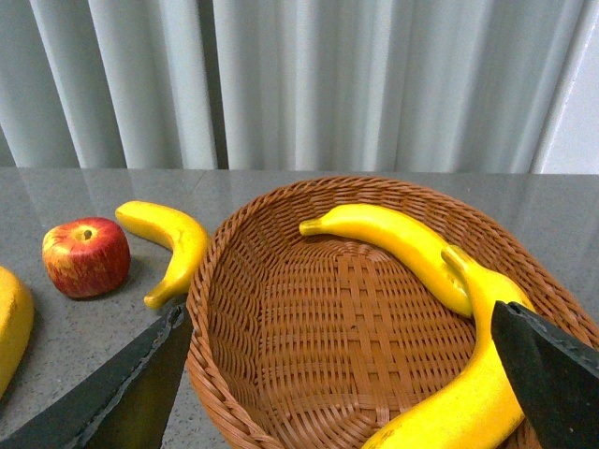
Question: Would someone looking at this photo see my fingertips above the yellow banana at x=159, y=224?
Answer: no

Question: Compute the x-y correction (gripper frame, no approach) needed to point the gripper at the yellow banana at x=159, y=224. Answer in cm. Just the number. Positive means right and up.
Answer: -15.7, -12.1

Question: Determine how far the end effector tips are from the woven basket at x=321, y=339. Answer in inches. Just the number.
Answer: 7.6

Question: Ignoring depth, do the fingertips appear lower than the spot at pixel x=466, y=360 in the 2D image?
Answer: no

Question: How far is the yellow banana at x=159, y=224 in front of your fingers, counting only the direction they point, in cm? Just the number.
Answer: 26.4

